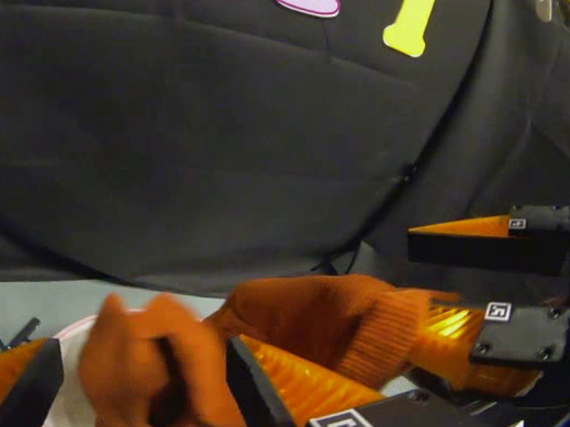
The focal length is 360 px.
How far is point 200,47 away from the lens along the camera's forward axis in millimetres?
539

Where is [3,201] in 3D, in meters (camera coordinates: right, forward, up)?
(-0.617, 0.598, 0.020)

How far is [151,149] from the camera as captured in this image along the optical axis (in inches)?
25.69

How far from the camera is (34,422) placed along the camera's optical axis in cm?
8.2

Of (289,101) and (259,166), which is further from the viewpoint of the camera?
(259,166)

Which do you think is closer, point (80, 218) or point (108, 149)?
point (108, 149)

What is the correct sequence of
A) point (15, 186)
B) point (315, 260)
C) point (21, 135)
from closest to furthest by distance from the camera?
point (21, 135) → point (15, 186) → point (315, 260)

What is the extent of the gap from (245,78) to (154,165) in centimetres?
27.7

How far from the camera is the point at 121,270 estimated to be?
912 millimetres

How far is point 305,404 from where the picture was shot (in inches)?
4.05

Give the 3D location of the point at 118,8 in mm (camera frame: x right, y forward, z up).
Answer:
(-236, 426, 378)

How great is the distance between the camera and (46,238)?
2.398 ft

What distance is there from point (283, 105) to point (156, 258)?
57.0cm

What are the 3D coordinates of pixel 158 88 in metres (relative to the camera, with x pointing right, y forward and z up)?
(-0.214, 0.563, 0.257)

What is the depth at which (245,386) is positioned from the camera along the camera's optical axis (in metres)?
0.12

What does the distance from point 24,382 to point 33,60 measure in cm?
58.9

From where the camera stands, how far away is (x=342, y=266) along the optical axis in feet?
4.27

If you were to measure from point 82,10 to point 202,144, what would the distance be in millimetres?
380

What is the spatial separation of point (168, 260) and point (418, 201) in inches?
32.84

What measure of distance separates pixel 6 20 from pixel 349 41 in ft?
2.15

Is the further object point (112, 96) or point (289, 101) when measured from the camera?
point (289, 101)

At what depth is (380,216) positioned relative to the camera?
3.907 feet

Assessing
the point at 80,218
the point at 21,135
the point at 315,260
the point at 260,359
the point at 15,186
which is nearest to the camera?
the point at 260,359
